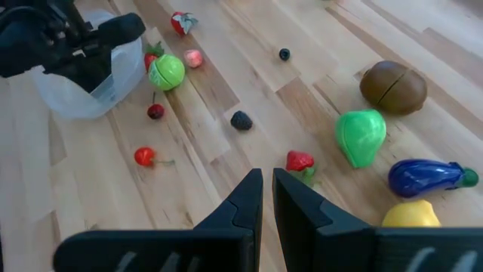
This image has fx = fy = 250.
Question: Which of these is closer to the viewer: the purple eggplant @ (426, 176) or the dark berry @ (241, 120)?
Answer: The purple eggplant, I think.

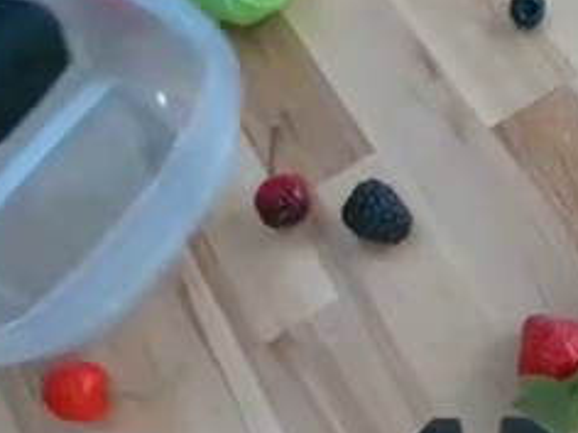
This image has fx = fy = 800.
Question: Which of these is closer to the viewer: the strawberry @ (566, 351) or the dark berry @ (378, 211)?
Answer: The strawberry, I think.

